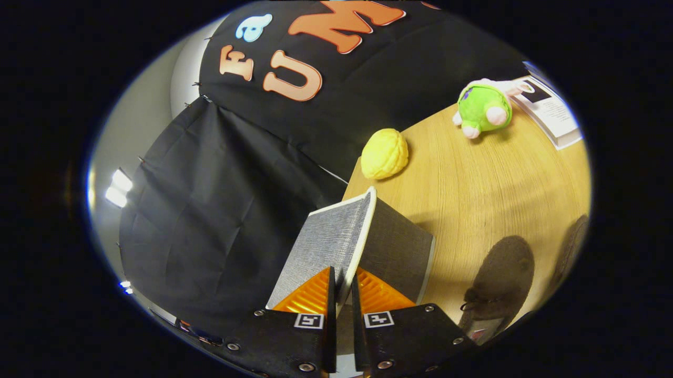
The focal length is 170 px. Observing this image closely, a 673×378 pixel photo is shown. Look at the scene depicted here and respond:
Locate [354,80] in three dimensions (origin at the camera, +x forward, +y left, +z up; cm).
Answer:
(56.9, -5.5, 56.1)

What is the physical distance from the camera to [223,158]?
861 millimetres

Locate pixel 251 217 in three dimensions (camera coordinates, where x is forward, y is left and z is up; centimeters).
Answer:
(88.6, 51.8, -13.9)

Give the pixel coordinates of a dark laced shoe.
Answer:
[499,277]

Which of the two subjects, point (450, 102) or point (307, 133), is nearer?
point (450, 102)

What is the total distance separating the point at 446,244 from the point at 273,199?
0.932m

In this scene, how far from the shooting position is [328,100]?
71.8 centimetres

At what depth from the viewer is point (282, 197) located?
39.56 inches

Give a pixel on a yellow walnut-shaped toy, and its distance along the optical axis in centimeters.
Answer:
(384, 154), 44.8 centimeters

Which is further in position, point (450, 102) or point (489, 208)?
point (450, 102)

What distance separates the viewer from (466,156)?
0.917ft

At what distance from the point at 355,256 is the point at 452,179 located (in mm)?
278

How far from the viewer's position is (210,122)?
862mm

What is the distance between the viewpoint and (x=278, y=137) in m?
1.069

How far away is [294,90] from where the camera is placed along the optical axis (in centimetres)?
70.5

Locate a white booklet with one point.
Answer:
(552, 113)

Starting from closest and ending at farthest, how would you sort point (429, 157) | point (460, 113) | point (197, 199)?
point (460, 113), point (429, 157), point (197, 199)

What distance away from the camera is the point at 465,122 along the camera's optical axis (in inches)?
9.88

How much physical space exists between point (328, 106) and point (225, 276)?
1231 millimetres

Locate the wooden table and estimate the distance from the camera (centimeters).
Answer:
(473,178), 24.6 centimeters

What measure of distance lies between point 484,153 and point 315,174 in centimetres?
98.4
